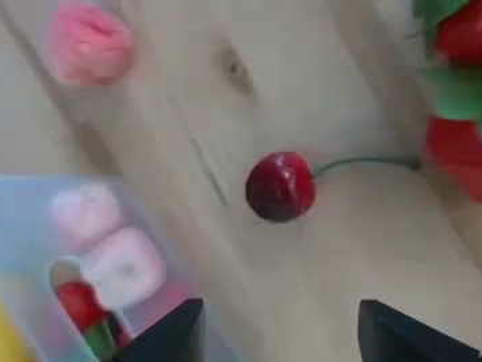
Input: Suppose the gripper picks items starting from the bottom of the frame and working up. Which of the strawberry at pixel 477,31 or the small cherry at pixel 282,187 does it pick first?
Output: The small cherry
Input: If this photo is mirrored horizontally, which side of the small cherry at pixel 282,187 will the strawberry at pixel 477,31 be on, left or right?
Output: Left
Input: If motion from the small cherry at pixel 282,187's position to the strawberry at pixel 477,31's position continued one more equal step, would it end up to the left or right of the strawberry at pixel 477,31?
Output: Right
